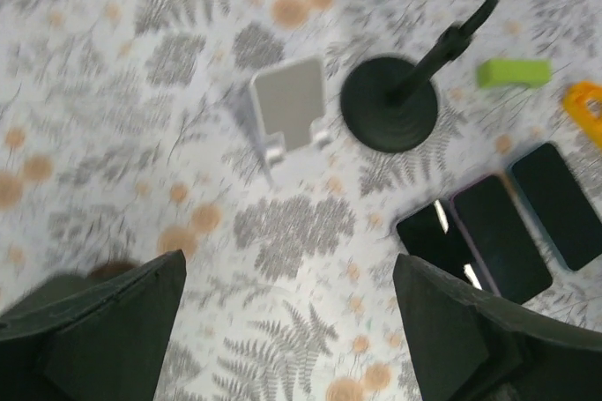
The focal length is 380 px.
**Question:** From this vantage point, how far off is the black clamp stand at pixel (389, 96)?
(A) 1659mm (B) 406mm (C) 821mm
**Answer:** B

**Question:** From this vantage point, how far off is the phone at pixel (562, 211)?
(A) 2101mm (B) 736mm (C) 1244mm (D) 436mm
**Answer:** D

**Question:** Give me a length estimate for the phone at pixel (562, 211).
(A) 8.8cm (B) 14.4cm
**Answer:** B

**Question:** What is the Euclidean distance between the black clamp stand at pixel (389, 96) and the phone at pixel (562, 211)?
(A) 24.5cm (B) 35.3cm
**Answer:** A

